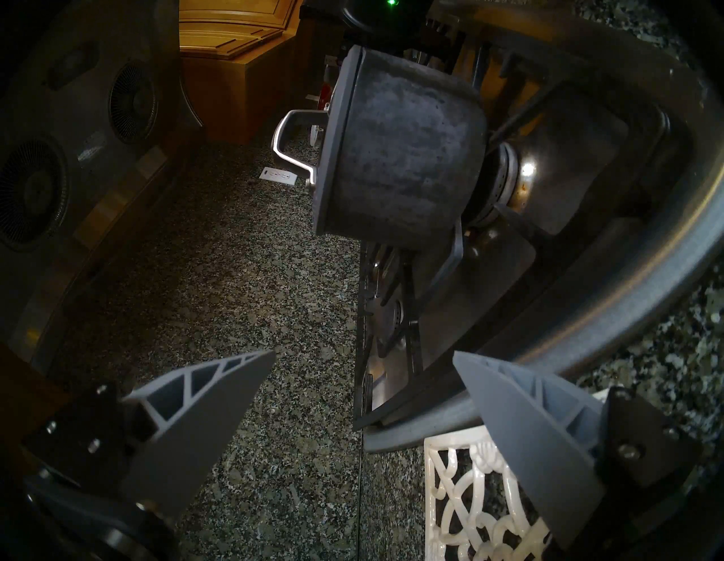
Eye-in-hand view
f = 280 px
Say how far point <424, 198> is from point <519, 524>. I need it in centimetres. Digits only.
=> 19.8
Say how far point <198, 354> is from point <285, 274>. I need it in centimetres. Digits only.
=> 25.1
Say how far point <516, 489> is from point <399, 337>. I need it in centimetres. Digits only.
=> 19.4
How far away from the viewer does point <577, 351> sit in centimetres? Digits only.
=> 12.2
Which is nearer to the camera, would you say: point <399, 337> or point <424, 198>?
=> point <424, 198>
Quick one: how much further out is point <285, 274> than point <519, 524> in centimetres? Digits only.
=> 53.5
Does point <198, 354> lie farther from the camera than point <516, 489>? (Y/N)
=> Y
